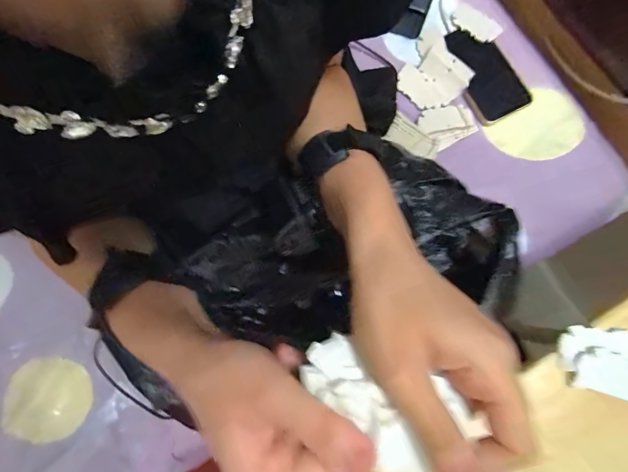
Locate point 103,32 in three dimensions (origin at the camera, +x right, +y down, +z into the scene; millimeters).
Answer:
(-99, -96, 159)

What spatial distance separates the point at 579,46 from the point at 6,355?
0.841m

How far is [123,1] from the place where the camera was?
15.1 cm

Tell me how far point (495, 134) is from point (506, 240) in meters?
0.243

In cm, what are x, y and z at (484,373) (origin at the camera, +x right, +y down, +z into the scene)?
(7.2, 5.7, 14.9)

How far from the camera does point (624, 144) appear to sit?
476 mm

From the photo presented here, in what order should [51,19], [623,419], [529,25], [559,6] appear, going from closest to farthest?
[51,19] → [623,419] → [559,6] → [529,25]

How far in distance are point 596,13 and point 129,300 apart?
579 millimetres

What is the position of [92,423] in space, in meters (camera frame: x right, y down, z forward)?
(-0.274, 0.231, 0.429)

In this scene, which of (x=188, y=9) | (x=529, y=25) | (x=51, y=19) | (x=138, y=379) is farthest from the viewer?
(x=529, y=25)

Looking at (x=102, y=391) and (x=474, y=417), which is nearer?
(x=474, y=417)

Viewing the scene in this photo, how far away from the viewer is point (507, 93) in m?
0.477

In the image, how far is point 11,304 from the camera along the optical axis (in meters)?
0.451

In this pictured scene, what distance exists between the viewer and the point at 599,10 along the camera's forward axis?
0.405 meters

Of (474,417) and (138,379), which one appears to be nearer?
(474,417)

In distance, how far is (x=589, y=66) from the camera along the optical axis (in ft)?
1.503

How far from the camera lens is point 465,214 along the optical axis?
30.9 cm

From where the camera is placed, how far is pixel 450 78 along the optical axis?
47.7 cm

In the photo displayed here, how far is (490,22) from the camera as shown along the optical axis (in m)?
0.490

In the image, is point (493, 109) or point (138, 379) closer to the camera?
point (138, 379)

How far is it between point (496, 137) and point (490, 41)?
13.3 cm

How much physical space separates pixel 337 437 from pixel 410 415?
35 mm

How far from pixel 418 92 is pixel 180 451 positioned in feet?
1.866
